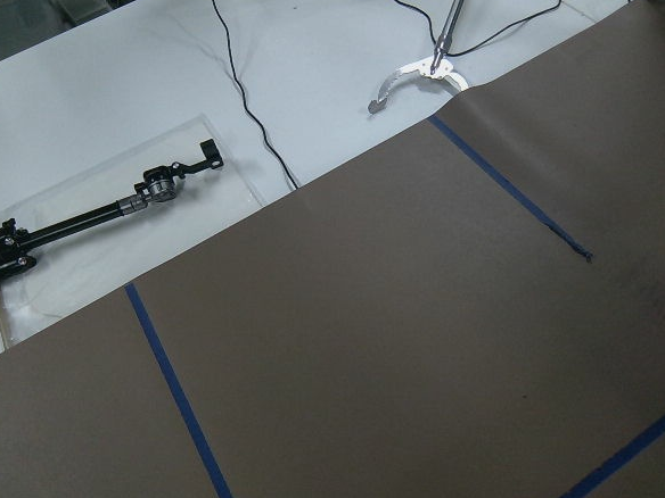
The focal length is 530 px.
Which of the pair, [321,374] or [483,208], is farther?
[483,208]

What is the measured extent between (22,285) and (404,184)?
52.0cm

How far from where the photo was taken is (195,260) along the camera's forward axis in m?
0.573

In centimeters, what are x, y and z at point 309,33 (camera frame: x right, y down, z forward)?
(-4.1, -37.5, 92.6)

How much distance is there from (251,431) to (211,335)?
105 millimetres

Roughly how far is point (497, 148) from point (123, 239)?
500 millimetres

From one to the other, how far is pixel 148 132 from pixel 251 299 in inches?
16.97

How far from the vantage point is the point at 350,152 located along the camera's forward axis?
2.525 ft

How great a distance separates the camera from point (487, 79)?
2.710 feet

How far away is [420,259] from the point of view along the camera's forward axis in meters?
0.544

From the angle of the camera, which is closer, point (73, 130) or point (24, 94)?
point (73, 130)

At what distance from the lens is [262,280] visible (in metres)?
0.551

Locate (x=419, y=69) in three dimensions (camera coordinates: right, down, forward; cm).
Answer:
(13.4, -27.6, 81.9)

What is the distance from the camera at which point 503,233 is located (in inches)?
21.60

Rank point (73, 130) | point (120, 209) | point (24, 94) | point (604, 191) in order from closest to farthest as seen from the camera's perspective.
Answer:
point (604, 191), point (120, 209), point (73, 130), point (24, 94)

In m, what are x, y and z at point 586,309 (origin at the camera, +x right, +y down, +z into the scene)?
(0.238, 0.057, 0.494)

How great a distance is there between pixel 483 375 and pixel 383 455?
0.114 m

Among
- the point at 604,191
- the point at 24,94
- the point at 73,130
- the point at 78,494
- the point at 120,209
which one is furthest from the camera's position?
the point at 24,94

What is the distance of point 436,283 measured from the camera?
52.7 cm

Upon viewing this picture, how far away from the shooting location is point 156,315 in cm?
54.2

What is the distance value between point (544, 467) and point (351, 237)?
282 mm

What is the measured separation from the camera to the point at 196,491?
0.446 m

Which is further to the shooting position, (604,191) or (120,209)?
(120,209)
